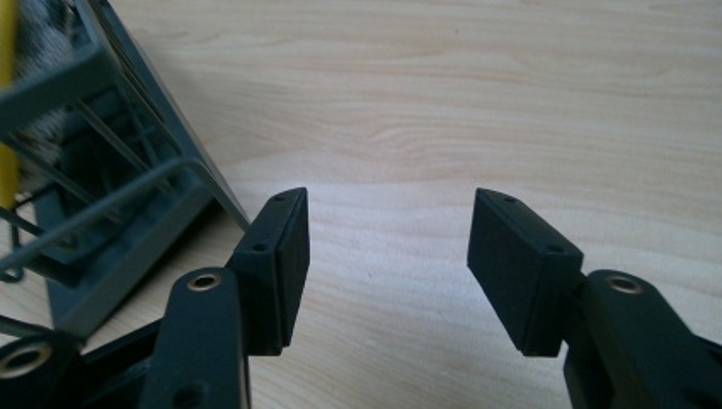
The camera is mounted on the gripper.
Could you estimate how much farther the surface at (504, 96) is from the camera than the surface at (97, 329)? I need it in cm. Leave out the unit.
3.5
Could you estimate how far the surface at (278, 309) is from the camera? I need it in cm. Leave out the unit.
7.5
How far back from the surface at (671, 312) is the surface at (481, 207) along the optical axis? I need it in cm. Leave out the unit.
3.6
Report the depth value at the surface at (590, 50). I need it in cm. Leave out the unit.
21.3
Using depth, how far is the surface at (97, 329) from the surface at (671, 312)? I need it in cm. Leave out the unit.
20.9
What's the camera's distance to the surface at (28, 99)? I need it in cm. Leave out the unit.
9.7
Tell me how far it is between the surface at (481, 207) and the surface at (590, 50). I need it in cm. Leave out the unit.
17.8
